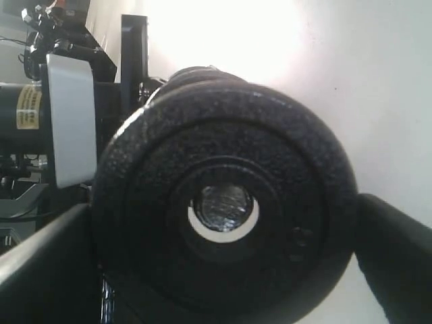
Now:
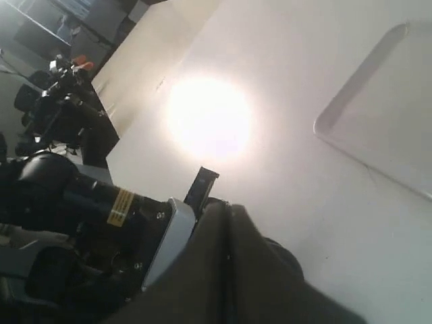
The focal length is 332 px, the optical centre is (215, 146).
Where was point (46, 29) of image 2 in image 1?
out of view
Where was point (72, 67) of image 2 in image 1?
[46, 10]
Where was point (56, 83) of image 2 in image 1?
[37, 33]
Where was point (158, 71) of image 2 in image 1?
out of view
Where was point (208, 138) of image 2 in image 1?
[188, 19]
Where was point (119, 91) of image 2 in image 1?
[105, 20]
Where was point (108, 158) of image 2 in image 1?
hidden
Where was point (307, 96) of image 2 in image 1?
out of view
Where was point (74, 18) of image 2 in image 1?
out of view
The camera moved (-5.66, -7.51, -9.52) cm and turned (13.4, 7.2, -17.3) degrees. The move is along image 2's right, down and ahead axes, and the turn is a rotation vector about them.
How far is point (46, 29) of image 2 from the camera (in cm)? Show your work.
In image 1: out of view, so can't triangulate
Estimated depth ≈ 306.9 cm
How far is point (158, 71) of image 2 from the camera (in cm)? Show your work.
In image 1: out of view, so can't triangulate
Estimated depth ≈ 120.9 cm
